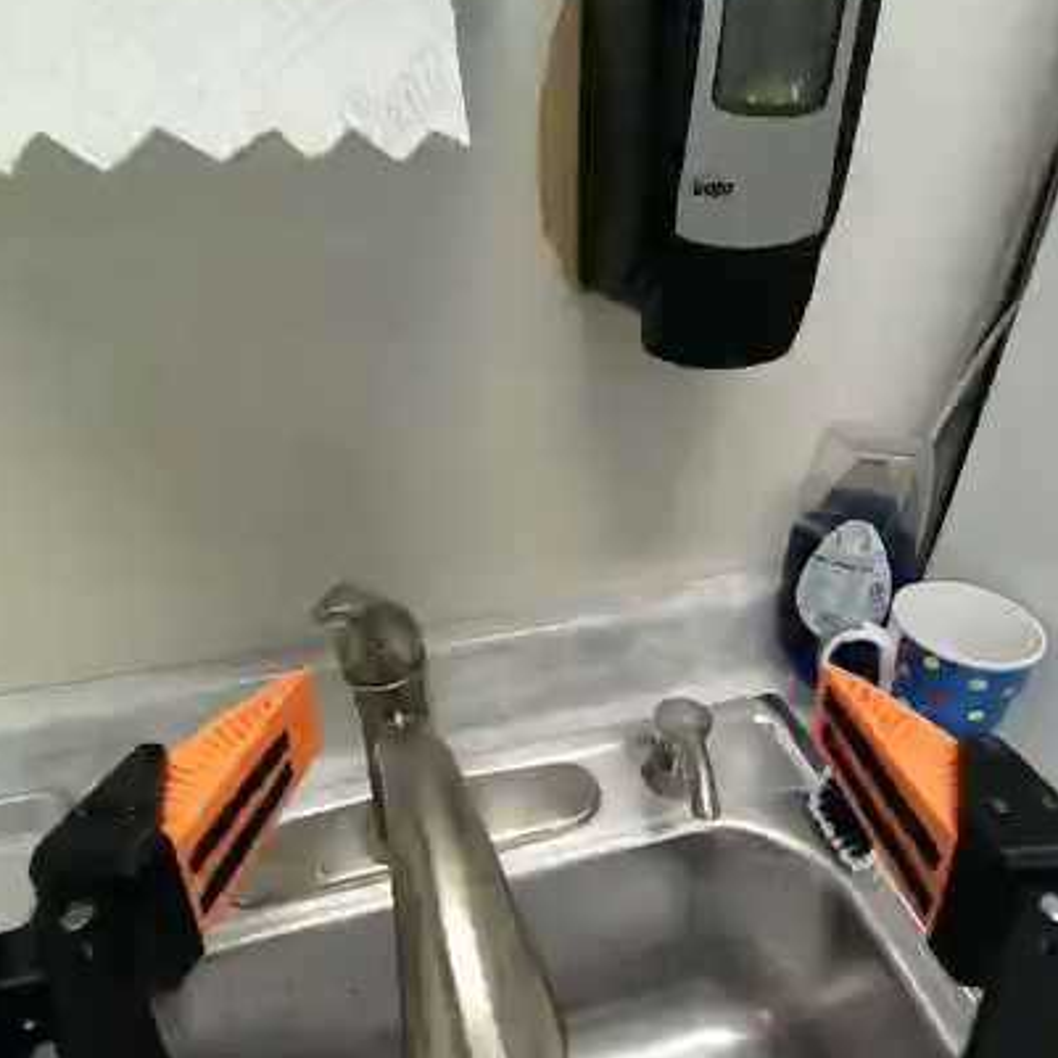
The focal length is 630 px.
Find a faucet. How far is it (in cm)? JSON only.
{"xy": [689, 763], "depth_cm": 42.2}
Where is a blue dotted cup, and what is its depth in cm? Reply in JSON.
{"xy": [961, 645], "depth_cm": 40.5}
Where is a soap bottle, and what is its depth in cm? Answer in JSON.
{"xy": [856, 539], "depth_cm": 44.4}
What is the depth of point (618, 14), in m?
0.279
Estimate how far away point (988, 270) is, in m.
0.439
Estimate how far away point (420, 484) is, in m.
0.425
